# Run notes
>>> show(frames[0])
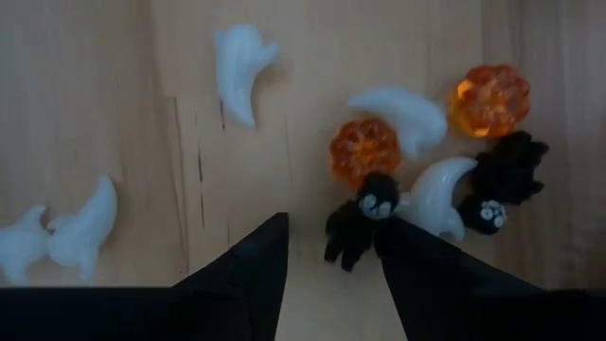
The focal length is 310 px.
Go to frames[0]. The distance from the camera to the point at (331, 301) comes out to 10.9 cm.
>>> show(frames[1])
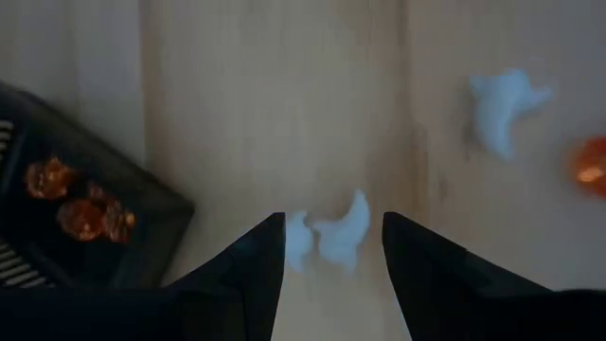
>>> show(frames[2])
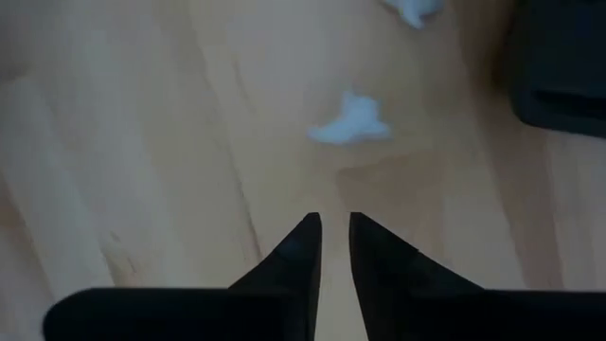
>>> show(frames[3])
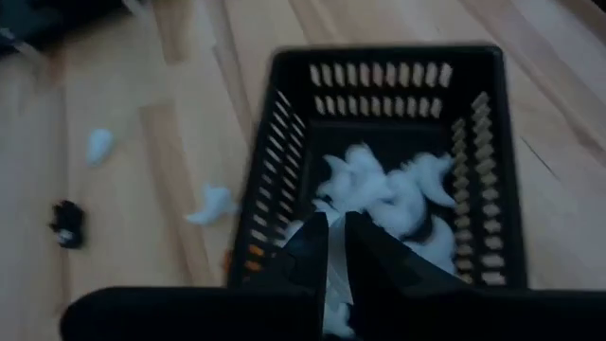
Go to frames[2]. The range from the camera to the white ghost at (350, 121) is 14.0 cm.
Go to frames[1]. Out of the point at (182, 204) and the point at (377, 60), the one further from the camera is the point at (182, 204).
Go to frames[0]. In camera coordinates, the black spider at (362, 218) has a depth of 9.4 cm.
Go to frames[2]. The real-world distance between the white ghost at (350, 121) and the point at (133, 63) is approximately 10.6 cm.
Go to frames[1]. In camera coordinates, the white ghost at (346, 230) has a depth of 13.7 cm.
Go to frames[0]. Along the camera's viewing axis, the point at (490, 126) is 9.7 cm out.
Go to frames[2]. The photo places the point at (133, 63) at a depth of 14.7 cm.
